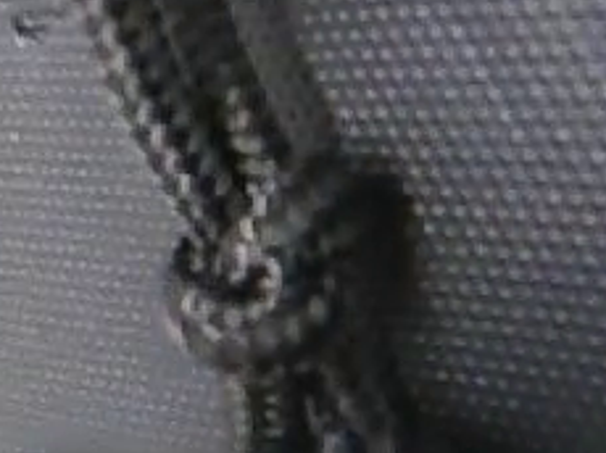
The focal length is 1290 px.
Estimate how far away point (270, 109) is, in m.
0.114
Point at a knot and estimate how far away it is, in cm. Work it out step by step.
Position in the image: (259, 301)
Opposite edges: (245, 216), (325, 349)
Span in the image = √((325 − 245)² + (349 − 216)²) = 155 px
Real span ≈ 1.4 cm
Distance = focal length × real span ÷ span in the image = 1290 × 1.4 ÷ 155 = 11.7 cm
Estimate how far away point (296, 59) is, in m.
0.113
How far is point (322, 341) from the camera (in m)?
0.112
